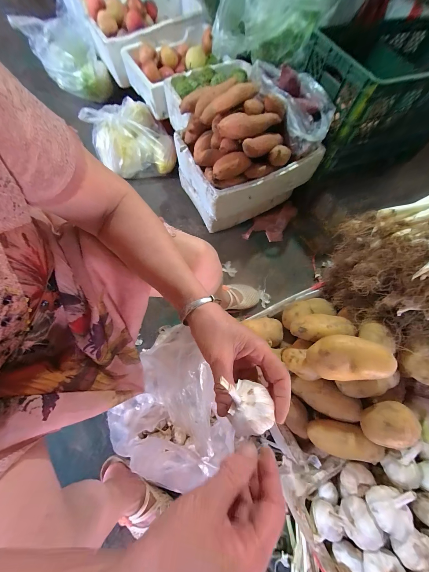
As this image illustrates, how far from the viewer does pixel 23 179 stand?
19.6 centimetres

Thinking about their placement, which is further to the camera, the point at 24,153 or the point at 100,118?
the point at 100,118

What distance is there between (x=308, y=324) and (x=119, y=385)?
0.373 meters

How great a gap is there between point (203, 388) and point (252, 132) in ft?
2.192

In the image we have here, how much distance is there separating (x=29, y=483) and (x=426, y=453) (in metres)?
0.637

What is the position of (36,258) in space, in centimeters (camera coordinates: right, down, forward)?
(-19.3, -3.0, 22.8)

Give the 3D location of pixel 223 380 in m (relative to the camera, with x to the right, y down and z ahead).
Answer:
(0.008, 0.090, 0.200)

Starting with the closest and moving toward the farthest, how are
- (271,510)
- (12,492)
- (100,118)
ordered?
(271,510), (12,492), (100,118)

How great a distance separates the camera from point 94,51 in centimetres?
108.6

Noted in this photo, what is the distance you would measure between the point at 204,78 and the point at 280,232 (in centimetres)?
68.5

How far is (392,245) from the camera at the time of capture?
39.4 cm

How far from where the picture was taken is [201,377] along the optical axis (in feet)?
1.266

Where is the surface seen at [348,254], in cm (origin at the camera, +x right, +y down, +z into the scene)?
(32.2, -7.5, 50.6)

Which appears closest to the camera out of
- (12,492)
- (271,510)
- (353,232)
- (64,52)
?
(271,510)

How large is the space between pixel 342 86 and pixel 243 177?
1.298 ft

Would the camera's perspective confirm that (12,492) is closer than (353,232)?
Yes

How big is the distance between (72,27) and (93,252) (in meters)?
1.373

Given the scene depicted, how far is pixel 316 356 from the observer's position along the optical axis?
1.212 feet

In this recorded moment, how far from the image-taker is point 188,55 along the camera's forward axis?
953mm

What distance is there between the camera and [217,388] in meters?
0.223

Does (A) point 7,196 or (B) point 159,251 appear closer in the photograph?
(A) point 7,196

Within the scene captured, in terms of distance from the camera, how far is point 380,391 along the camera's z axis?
374 mm

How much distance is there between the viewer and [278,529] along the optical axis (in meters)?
0.163
